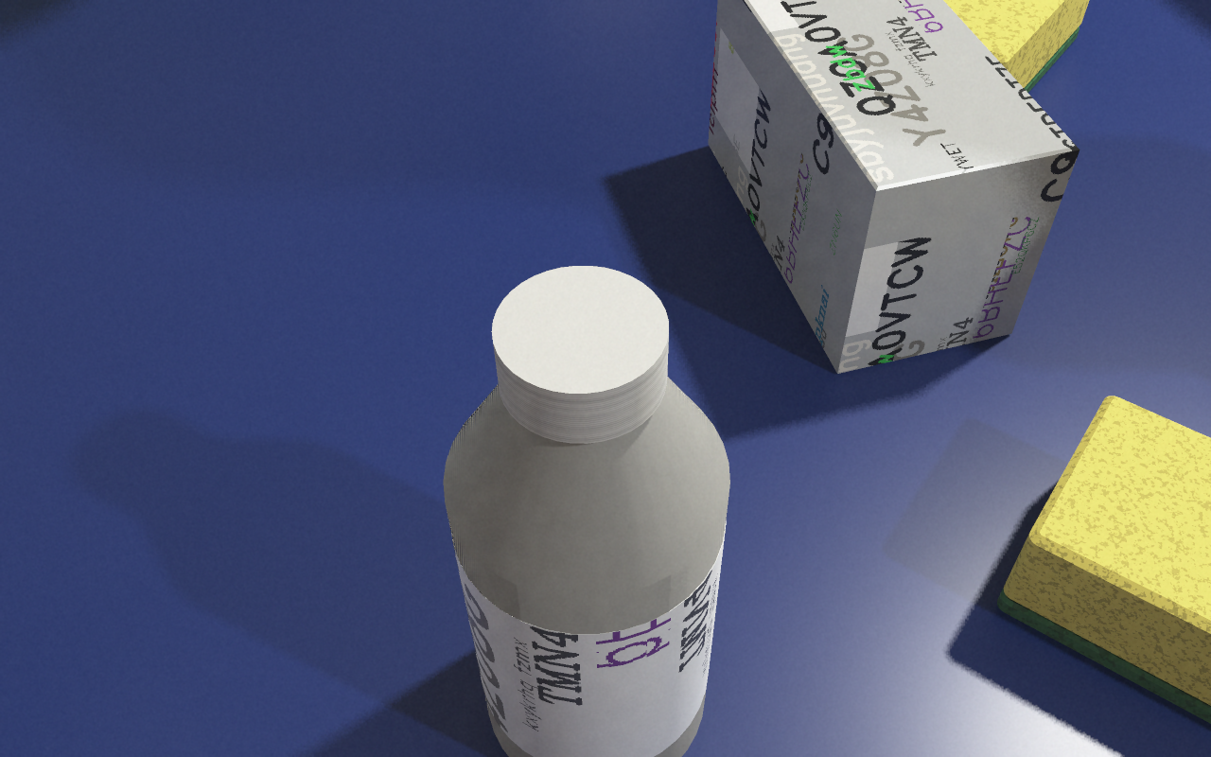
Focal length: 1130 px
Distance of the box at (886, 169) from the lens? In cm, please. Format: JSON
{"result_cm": 31.1}
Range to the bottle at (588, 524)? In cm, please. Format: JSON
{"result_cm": 20.0}
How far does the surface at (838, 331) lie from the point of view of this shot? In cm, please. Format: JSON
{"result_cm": 35.4}
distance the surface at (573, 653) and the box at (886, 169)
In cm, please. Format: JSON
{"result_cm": 16.6}
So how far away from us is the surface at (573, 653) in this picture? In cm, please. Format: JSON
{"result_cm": 22.0}
